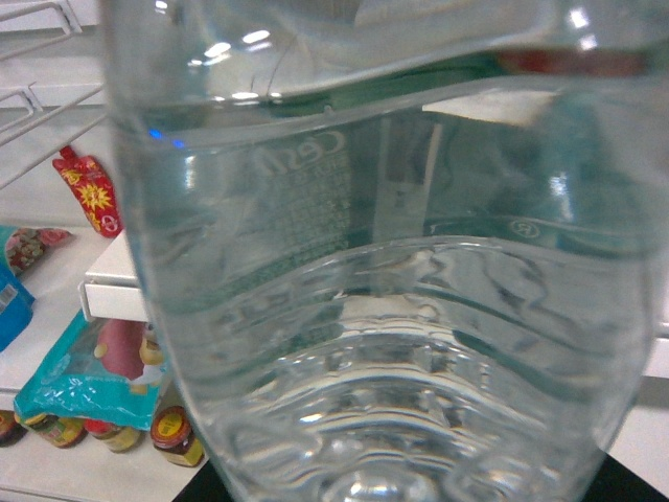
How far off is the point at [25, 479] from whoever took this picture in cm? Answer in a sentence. From where the picture was taken, the point at [25, 479] is about 75 cm away.
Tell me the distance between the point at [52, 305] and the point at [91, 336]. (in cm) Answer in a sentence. The direct distance between the point at [52, 305] and the point at [91, 336] works out to 17 cm.
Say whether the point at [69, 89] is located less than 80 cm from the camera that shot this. yes
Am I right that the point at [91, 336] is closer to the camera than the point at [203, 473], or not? no
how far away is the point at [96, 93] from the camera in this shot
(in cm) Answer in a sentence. Along the camera's viewing axis, the point at [96, 93] is 58 cm out.
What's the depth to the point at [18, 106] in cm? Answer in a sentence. Seen from the camera, the point at [18, 106] lies at a depth of 61 cm.
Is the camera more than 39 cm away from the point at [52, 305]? yes
